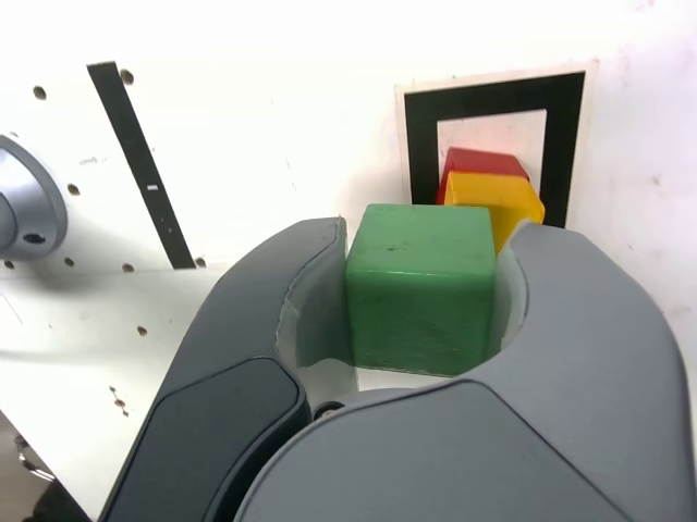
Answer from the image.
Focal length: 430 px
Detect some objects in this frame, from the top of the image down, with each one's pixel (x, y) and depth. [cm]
- red cube: [456, 159]; 24.2 cm
- yellow cube: [510, 200]; 19.5 cm
- silver metal cylinder: [33, 211]; 30.4 cm

